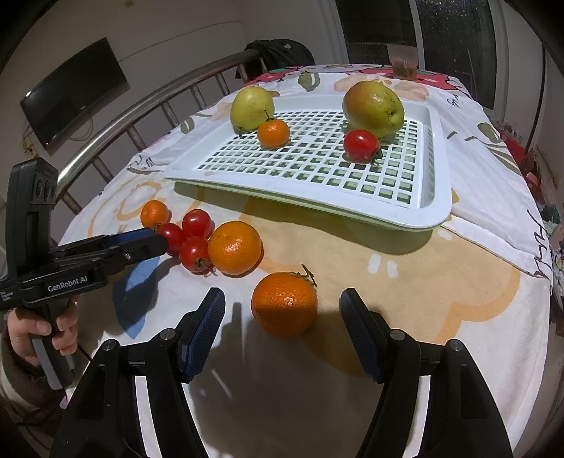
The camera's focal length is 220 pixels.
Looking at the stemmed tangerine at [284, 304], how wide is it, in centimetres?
approximately 3.8 centimetres
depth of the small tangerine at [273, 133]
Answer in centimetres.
approximately 23.1 centimetres
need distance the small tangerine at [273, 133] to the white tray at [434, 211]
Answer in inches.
approximately 7.5 inches
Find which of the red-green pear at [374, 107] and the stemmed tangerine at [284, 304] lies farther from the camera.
the red-green pear
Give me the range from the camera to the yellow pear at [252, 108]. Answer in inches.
approximately 10.7 inches
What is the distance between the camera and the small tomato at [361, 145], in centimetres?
approximately 17.4 centimetres
